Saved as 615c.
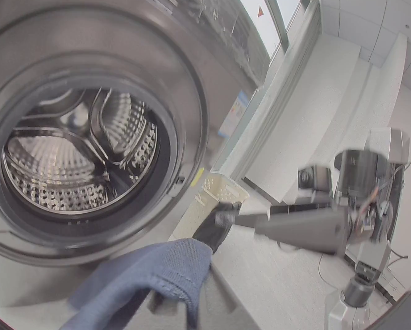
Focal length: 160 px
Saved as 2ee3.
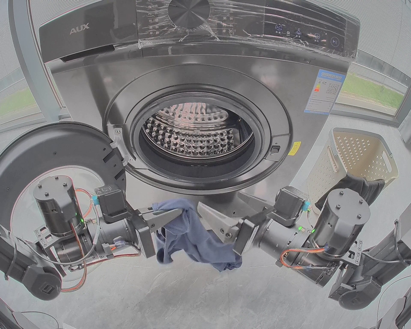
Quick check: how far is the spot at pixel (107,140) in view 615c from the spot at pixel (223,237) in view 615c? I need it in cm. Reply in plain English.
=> The segment joining the spot at pixel (107,140) in view 615c and the spot at pixel (223,237) in view 615c has a length of 67.0cm.
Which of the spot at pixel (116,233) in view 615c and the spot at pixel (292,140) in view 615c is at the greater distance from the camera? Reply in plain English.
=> Ranking the spot at pixel (116,233) in view 615c and the spot at pixel (292,140) in view 615c by depth, the farther comes out as the spot at pixel (292,140) in view 615c.
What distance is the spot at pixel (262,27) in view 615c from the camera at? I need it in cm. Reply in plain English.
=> Looking through the camera, the spot at pixel (262,27) in view 615c is about 130.4cm away.
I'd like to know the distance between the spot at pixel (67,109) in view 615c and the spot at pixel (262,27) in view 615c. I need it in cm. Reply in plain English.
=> The actual distance between the spot at pixel (67,109) in view 615c and the spot at pixel (262,27) in view 615c is close to 187.8cm.
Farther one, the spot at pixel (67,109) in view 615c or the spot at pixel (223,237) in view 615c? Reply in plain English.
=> Measured from the camera, the farther of the spot at pixel (67,109) in view 615c and the spot at pixel (223,237) in view 615c is the spot at pixel (223,237) in view 615c.
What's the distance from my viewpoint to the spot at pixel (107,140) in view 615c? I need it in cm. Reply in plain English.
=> The camera is separated from the spot at pixel (107,140) in view 615c by 47.2cm.
